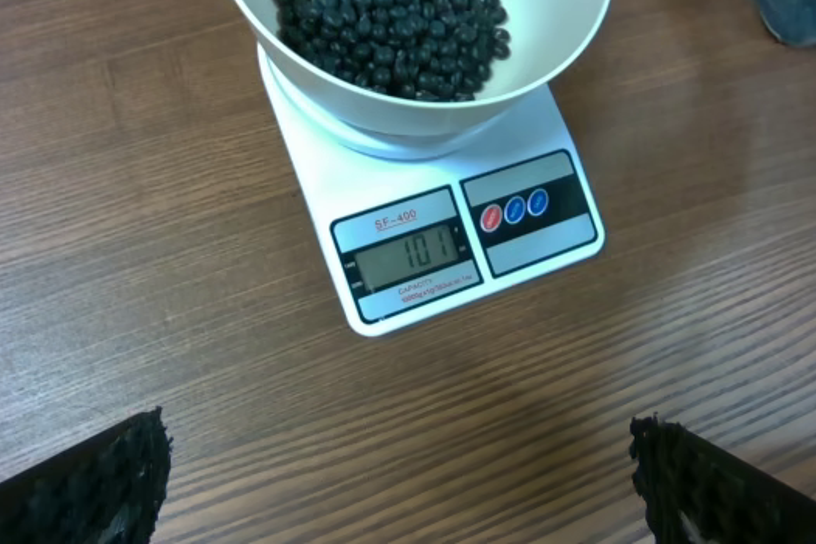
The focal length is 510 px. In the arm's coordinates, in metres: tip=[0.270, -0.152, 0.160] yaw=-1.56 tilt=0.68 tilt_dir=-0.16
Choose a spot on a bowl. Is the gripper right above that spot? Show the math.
Bowl: at (556, 11)
Spot straight below the gripper: (367, 400)
Offset right in the image ≈ 0.084 m
Offset up in the image ≈ 0.187 m
Image right, in the arm's axes = (cos(yaw), sin(yaw)) = (cos(-1.56), sin(-1.56)) = (0.011, -1.000)
Image up, in the arm's axes = (-sin(yaw), cos(yaw)) = (1.000, 0.011)
Move = offset right × image right + offset up × image up = 0.084 × (0.011, -1.000) + 0.187 × (1.000, 0.011) = (0.188, -0.082) m
New position = tip + move = (0.270, -0.152) + (0.188, -0.082) = (0.458, -0.234) m
Length of the move = √(0.188² + (-0.082)²) = 0.205 m
Lined up (within 0.02 m)? 0.205 ≥ 0.02, so no
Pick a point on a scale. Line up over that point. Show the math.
Scale: at (455, 216)
Spot straight below the gripper: (367, 400)
Offset right in the image ≈ 0.043 m
Offset up in the image ≈ 0.096 m
Image right, in the arm's axes = (cos(yaw), sin(yaw)) = (cos(-1.56), sin(-1.56)) = (0.011, -1.000)
Image up, in the arm's axes = (-sin(yaw), cos(yaw)) = (1.000, 0.011)
Move = offset right × image right + offset up × image up = 0.043 × (0.011, -1.000) + 0.096 × (1.000, 0.011) = (0.096, -0.042) m
New position = tip + move = (0.270, -0.152) + (0.096, -0.042) = (0.366, -0.194) m
Length of the move = √(0.096² + (-0.042)²) = 0.105 m
Already lined up (within 0.02 m)? 0.105 ≥ 0.02, so no
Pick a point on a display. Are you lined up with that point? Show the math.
Display: at (414, 254)
Spot straight below the gripper: (367, 400)
Offset right in the image ≈ 0.022 m
Offset up in the image ≈ 0.075 m
Image right, in the arm's axes = (cos(yaw), sin(yaw)) = (cos(-1.56), sin(-1.56)) = (0.011, -1.000)
Image up, in the arm's axes = (-sin(yaw), cos(yaw)) = (1.000, 0.011)
Move = offset right × image right + offset up × image up = 0.022 × (0.011, -1.000) + 0.075 × (1.000, 0.011) = (0.075, -0.021) m
New position = tip + move = (0.270, -0.152) + (0.075, -0.021) = (0.345, -0.173) m
Length of the move = √(0.075² + (-0.021)²) = 0.078 m
Lined up (within 0.02 m)? 0.078 ≥ 0.02, so no
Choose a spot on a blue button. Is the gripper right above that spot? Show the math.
Blue button: at (539, 202)
Spot straight below the gripper: (367, 400)
Offset right in the image ≈ 0.090 m
Offset up in the image ≈ 0.107 m
Image right, in the arm's axes = (cos(yaw), sin(yaw)) = (cos(-1.56), sin(-1.56)) = (0.011, -1.000)
Image up, in the arm's axes = (-sin(yaw), cos(yaw)) = (1.000, 0.011)
Move = offset right × image right + offset up × image up = 0.090 × (0.011, -1.000) + 0.107 × (1.000, 0.011) = (0.108, -0.089) m
New position = tip + move = (0.270, -0.152) + (0.108, -0.089) = (0.378, -0.241) m
Length of the move = √(0.108² + (-0.089)²) = 0.140 m
Lined up (within 0.02 m)? 0.140 ≥ 0.02, so no
